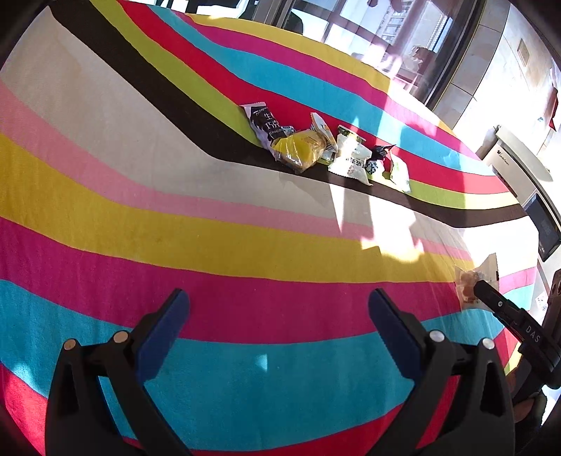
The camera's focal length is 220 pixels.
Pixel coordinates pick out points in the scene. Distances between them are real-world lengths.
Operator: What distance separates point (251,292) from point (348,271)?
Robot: 8.4 cm
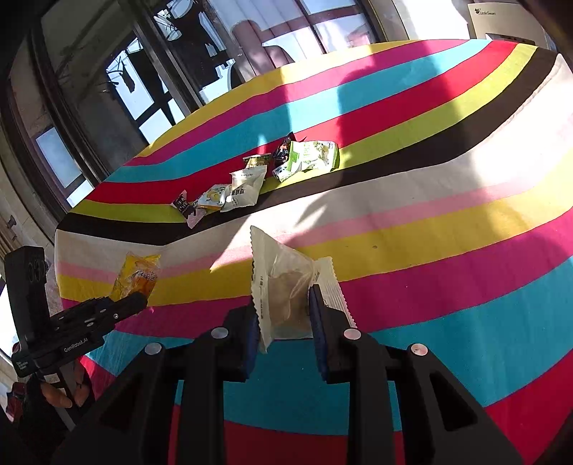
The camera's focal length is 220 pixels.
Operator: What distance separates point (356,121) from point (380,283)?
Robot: 26.3 cm
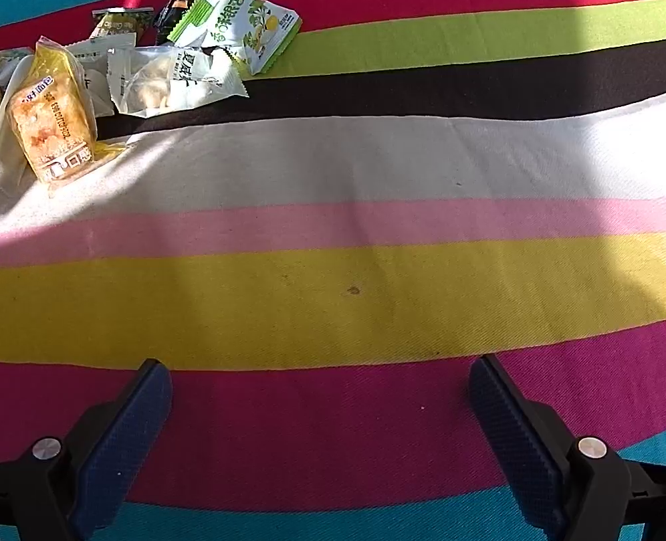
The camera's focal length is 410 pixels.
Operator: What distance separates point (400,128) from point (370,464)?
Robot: 15.2 cm
